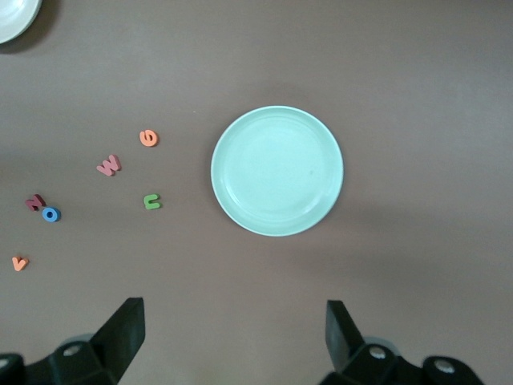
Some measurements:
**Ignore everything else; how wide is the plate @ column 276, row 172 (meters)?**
0.199 meters

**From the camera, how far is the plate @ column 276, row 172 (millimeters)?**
490 millimeters

